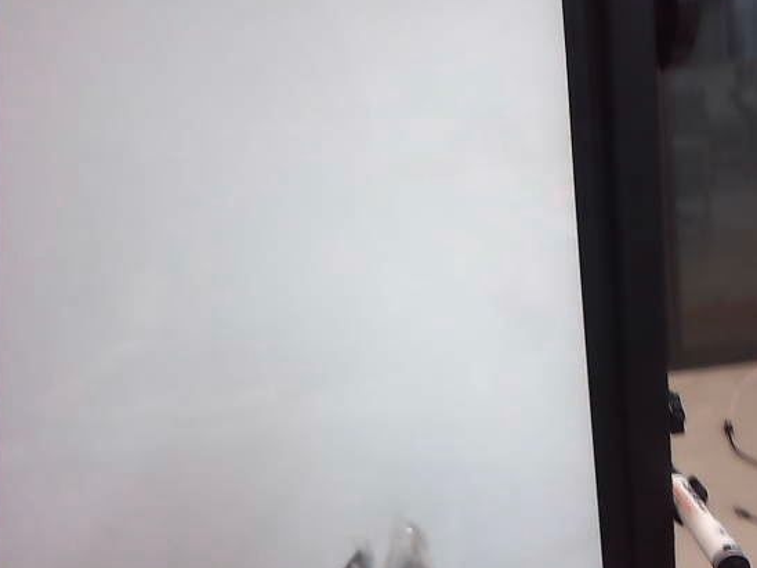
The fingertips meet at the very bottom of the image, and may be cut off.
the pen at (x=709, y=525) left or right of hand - Right
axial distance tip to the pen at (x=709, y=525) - 0.147 m
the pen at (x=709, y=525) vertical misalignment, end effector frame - Down: 0.163 m
